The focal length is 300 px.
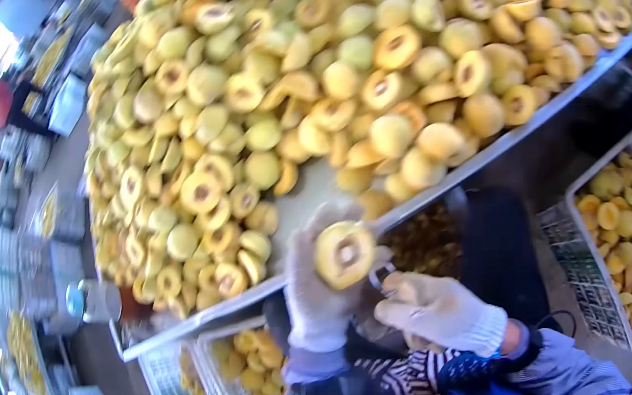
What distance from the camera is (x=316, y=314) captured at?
29.4 cm

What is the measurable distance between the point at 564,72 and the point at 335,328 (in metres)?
0.536

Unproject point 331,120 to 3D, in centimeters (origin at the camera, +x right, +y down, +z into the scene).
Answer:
(2.3, -12.0, 45.3)

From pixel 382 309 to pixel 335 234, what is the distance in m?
0.092

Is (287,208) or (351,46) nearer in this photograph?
(351,46)

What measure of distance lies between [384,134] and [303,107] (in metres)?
0.163

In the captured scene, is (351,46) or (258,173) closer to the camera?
(351,46)

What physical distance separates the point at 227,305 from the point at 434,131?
0.473 m

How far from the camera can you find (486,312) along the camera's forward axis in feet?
0.780

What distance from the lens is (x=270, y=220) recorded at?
1.821 feet

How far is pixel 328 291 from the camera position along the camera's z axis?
0.308 meters

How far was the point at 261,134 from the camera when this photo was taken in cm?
51.1

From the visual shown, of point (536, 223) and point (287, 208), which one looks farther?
point (536, 223)

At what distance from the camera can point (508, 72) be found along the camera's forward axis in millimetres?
364

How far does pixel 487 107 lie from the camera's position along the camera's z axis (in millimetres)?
370

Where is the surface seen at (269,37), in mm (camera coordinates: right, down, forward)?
(-85, -261, 437)

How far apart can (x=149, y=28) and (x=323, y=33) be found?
0.334 m

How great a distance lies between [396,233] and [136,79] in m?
0.760

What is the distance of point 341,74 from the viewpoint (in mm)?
448

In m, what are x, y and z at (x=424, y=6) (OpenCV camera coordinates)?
(0.162, -0.298, 0.369)

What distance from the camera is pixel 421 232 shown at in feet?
2.608
